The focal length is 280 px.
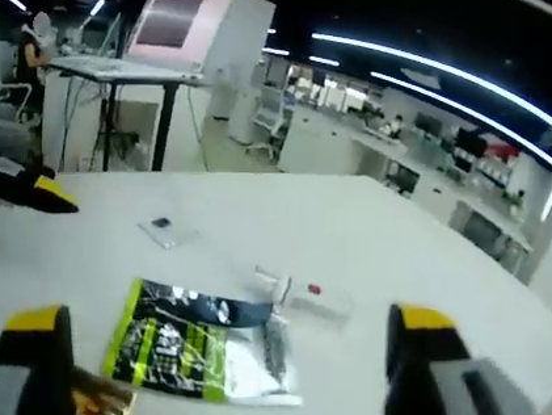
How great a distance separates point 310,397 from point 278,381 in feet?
0.108

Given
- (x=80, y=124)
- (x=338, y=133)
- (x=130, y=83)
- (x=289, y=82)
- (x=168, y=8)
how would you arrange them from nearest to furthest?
(x=130, y=83) → (x=168, y=8) → (x=80, y=124) → (x=338, y=133) → (x=289, y=82)

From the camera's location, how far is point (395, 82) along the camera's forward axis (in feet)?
13.679

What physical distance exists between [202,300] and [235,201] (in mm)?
248

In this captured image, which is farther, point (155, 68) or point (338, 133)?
point (338, 133)

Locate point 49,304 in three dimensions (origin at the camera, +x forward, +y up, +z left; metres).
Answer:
(0.170, -0.091, 0.193)

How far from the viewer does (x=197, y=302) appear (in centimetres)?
25.1

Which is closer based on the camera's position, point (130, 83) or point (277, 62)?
point (130, 83)

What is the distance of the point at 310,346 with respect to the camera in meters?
0.252

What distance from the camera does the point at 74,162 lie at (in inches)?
56.77

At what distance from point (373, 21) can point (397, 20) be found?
513 mm

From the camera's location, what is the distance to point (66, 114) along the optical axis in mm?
1254

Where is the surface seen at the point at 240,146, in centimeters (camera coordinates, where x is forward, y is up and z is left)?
(355.9, 80.6, 45.8)

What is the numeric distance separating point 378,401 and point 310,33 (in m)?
5.340

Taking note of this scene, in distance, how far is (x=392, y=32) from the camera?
11.050ft

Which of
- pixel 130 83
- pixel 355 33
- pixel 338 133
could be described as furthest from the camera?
pixel 355 33

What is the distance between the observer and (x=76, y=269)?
22.0 cm

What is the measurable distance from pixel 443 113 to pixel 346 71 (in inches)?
74.92

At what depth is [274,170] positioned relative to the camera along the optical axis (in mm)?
3127

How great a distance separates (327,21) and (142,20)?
14.814ft

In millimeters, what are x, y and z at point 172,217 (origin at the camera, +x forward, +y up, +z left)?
(370, -15, 145)

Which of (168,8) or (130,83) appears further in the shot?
(168,8)

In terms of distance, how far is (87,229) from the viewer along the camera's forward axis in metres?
0.276
